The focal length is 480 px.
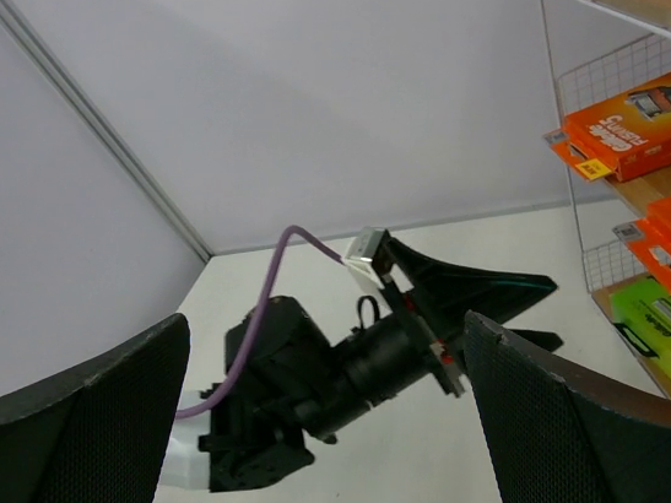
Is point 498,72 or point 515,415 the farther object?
point 498,72

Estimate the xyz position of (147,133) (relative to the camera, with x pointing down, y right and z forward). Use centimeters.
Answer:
(-24.6, -39.1, 99.1)

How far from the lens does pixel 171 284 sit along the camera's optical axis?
113.6cm

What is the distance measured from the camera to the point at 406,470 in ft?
1.87

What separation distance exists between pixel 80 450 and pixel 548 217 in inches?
31.38

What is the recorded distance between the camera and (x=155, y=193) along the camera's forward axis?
3.608ft

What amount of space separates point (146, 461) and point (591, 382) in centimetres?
10.0

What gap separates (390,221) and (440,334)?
65.2 centimetres

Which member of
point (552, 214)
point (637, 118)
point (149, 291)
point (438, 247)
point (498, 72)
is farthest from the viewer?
point (149, 291)

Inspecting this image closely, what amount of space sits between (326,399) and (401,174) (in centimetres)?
58.7

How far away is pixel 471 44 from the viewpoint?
675 mm

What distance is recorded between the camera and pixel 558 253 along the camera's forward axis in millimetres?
712

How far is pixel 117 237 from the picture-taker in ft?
3.37

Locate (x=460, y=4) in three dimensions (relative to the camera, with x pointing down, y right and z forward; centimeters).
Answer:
(-33.1, 16.7, 64.3)

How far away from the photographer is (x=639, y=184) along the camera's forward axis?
395 millimetres

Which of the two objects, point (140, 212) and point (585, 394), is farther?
point (140, 212)

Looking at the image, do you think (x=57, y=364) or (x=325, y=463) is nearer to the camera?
(x=325, y=463)

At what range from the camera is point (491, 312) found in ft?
1.06

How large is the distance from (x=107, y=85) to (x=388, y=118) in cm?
56.4

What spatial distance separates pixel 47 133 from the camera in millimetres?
918

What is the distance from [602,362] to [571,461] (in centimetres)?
55.6

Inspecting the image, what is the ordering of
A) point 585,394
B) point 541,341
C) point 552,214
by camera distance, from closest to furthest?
1. point 585,394
2. point 541,341
3. point 552,214

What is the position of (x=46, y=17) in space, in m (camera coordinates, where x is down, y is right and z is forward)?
(-0.428, -0.530, 0.866)
